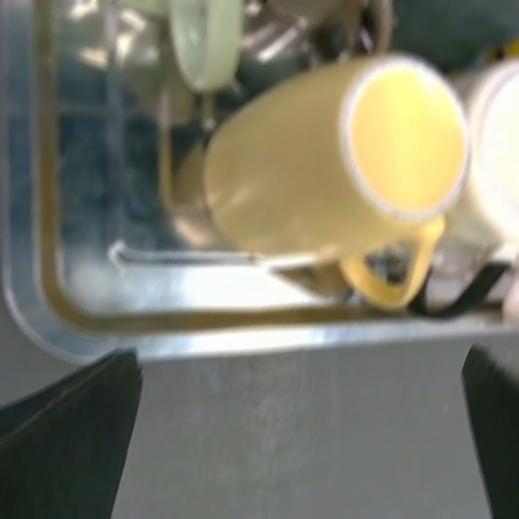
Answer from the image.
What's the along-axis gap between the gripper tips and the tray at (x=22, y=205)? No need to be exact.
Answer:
About 3 inches.
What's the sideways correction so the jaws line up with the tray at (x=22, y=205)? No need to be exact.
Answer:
Best guess: 4 inches to the left.
